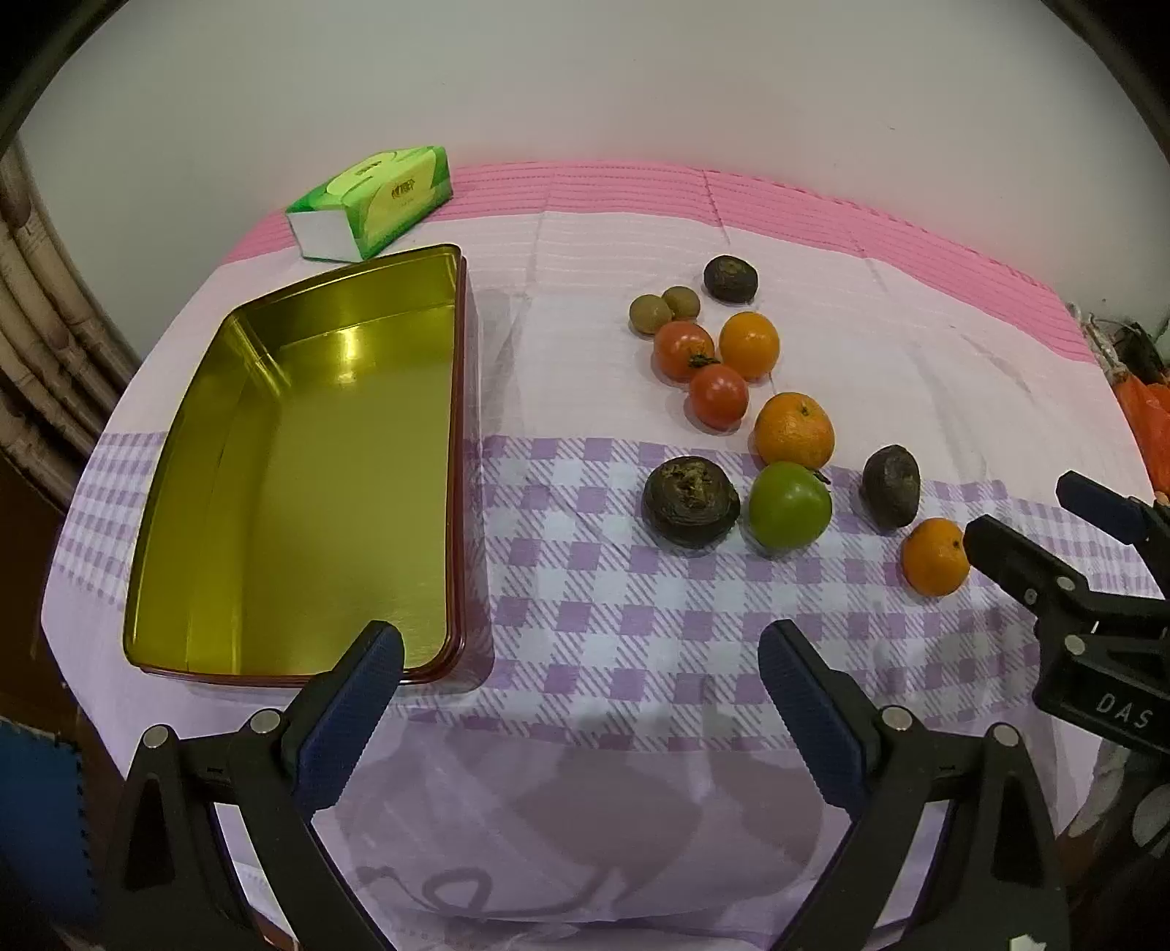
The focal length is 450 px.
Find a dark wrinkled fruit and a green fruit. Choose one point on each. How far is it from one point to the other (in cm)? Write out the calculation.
Dark wrinkled fruit: pixel (688, 497), depth ≈ 17.7 cm
Green fruit: pixel (790, 506), depth ≈ 16.7 cm
Offset in the image plane ≈ 4.1 cm
Depth offset = 17.7 − 16.7 = 1.0 cm
Straight-line distance = √(offset in the image plane² + depth offset²) = √(4.1² + 1.0²) = 4.2 cm
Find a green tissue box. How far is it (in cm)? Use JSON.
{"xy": [351, 216], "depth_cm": 27.1}
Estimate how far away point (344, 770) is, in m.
0.07
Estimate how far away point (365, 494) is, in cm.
20.5
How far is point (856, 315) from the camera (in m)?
0.27
